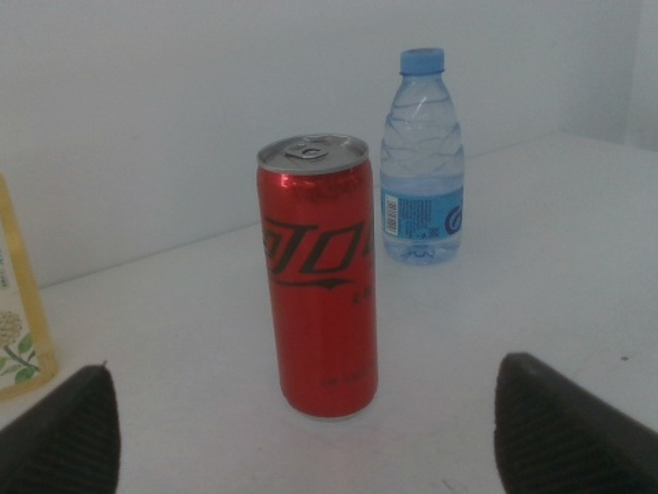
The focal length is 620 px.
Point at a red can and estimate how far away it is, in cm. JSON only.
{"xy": [315, 169], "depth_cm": 27.4}
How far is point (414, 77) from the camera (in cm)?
45.4
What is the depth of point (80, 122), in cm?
50.0
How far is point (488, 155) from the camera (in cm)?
75.2
